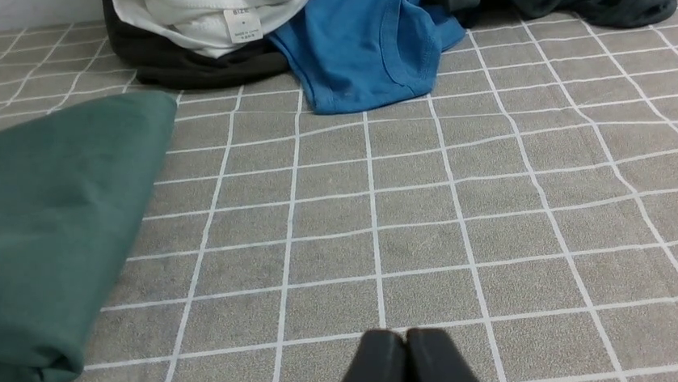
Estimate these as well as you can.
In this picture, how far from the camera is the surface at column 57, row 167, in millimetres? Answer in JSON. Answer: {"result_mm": 429}
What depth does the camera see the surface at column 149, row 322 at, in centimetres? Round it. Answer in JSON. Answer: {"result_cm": 37}
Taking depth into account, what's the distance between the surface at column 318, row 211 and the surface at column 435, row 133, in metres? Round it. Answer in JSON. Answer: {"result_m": 0.11}
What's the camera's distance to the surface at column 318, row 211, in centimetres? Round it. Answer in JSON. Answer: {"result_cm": 43}
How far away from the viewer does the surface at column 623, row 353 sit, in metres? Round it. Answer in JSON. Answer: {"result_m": 0.31}
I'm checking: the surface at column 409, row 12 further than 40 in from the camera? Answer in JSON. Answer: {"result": false}
